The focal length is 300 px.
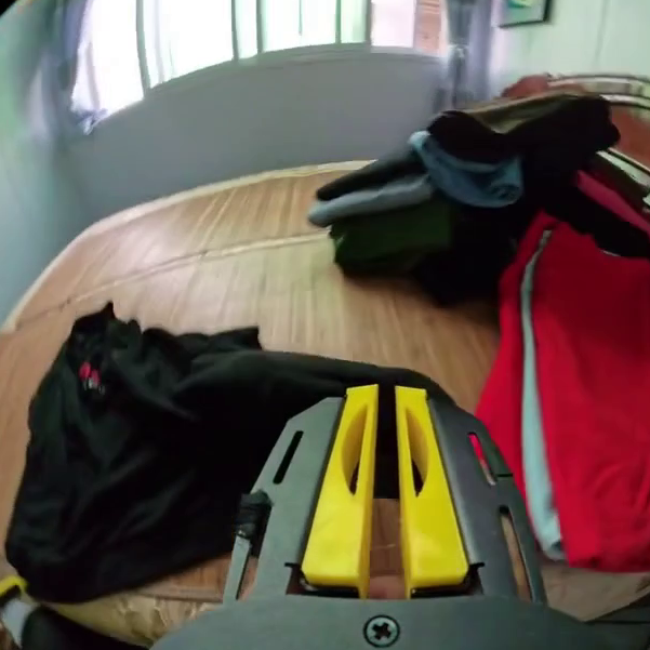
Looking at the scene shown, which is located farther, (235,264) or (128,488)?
(235,264)

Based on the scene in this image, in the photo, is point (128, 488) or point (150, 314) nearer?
point (128, 488)

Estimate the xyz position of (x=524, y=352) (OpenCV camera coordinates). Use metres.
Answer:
(0.326, 0.030, 0.429)

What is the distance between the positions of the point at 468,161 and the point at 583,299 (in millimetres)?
352

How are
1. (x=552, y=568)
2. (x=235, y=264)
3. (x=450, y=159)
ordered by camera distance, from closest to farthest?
(x=552, y=568), (x=450, y=159), (x=235, y=264)

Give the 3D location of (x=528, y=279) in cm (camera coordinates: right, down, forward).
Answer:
(41.2, -11.7, 54.3)

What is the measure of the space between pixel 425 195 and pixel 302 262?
1.155 feet

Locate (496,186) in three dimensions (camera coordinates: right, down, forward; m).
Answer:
(0.325, -0.299, 0.528)

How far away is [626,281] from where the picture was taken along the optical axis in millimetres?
450

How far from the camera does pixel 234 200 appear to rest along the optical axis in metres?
1.28

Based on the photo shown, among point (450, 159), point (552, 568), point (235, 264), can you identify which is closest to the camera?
point (552, 568)

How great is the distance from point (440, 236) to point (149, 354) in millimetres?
647

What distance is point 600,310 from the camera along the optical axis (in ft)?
1.41

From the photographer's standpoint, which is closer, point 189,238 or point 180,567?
point 180,567

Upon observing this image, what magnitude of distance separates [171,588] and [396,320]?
592 millimetres

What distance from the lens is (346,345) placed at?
55.8 cm

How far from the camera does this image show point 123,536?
12.66 inches

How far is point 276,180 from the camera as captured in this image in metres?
1.44

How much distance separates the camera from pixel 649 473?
197mm

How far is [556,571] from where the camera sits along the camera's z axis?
0.687 ft

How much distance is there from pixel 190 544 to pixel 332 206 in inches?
28.35

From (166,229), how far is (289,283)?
79.4 centimetres

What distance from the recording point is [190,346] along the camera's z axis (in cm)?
54.6
